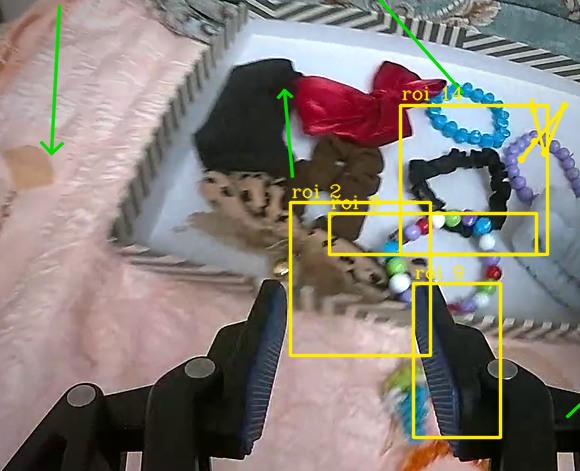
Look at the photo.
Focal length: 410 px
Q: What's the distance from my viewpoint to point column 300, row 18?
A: Roughly 29.2 cm from the viewpoint.
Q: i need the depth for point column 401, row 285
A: Depth: 18.8 cm.
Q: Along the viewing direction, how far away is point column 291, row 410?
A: 18.2 cm from the camera.
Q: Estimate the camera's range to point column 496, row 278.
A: Looks like 19.6 cm.
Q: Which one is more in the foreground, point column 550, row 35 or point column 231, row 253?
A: Looks like point column 231, row 253.
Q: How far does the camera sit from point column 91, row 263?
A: 20.5 cm from the camera.
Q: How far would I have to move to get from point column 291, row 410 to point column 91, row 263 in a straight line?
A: It comes to 12.9 cm.
